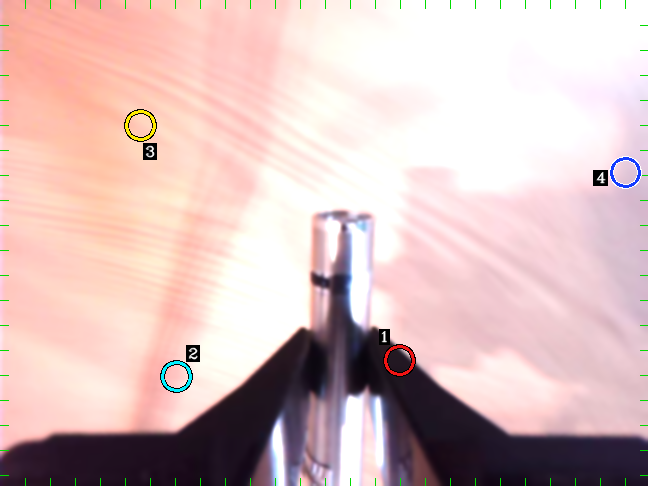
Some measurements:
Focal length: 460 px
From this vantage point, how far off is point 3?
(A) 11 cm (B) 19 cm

(B)

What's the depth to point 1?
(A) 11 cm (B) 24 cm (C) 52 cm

(A)

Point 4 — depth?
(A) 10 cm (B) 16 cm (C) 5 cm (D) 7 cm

(B)

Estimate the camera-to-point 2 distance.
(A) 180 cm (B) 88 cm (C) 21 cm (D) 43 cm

(C)

